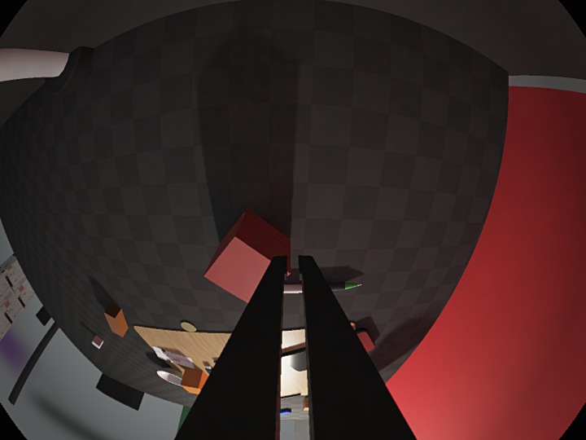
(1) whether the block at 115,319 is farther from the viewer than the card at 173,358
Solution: no
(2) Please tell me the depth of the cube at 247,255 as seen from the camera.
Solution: 15.2 centimetres
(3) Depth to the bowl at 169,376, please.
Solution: 36.0 centimetres
